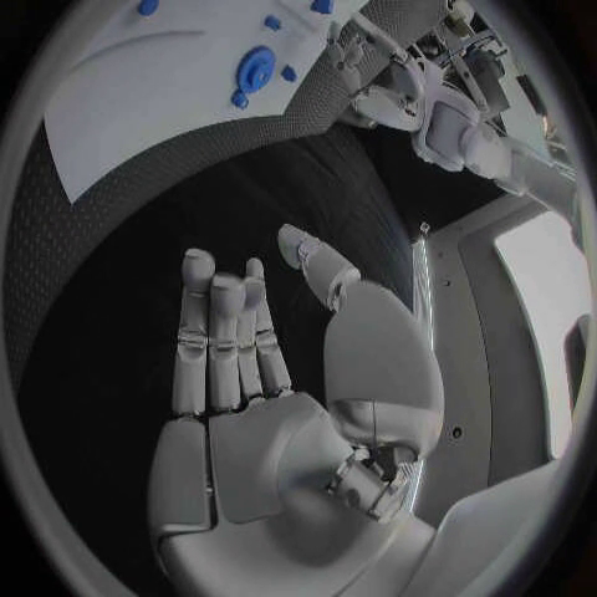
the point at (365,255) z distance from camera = 136.4cm
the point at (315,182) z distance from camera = 112.2cm
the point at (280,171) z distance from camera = 92.5cm
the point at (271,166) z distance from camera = 88.8cm
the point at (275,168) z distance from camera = 90.3cm
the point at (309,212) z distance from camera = 101.0cm
